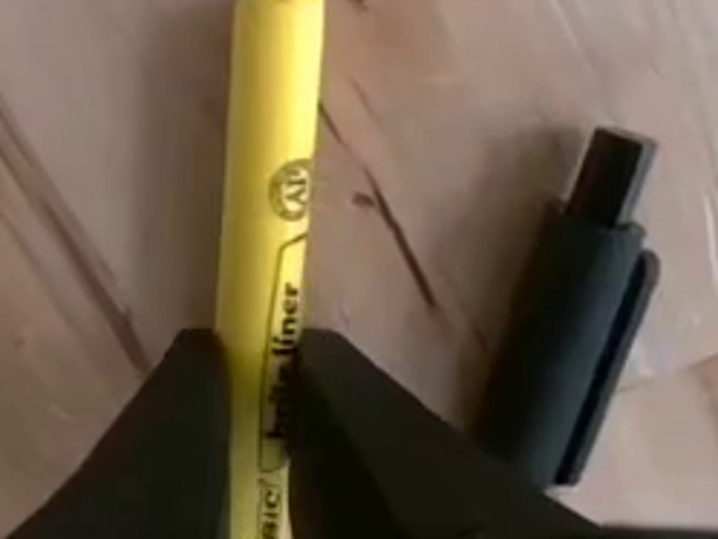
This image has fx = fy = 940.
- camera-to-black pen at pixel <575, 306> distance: 104 millimetres
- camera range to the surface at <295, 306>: 99 millimetres
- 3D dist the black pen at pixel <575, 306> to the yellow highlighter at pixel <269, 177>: 35 millimetres
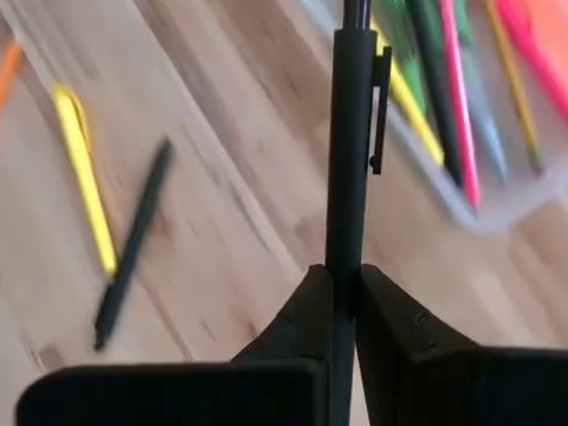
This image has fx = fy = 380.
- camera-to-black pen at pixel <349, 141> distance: 92 millimetres
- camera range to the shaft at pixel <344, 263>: 98 millimetres
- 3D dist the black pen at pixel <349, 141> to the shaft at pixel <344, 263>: 31 millimetres
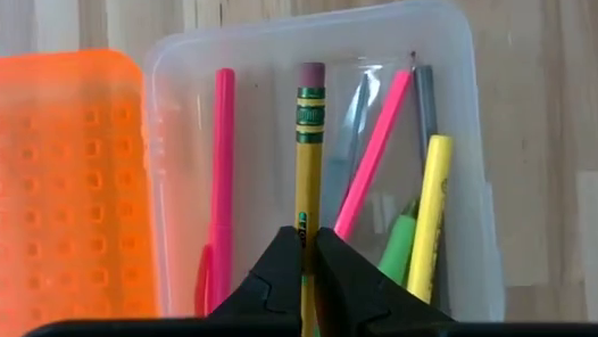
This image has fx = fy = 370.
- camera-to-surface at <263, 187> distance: 180 millimetres
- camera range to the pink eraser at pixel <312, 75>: 94 millimetres
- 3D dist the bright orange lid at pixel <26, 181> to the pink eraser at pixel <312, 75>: 172 millimetres
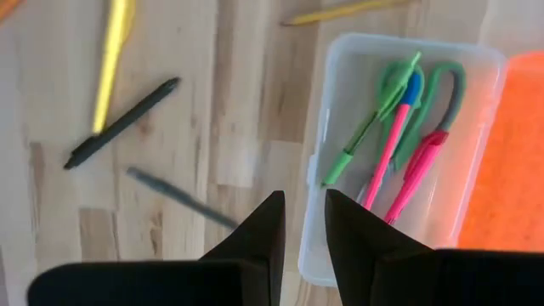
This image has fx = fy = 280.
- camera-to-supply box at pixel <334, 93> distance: 241 millimetres
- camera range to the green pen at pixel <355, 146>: 241 millimetres
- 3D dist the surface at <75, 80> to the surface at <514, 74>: 384 millimetres
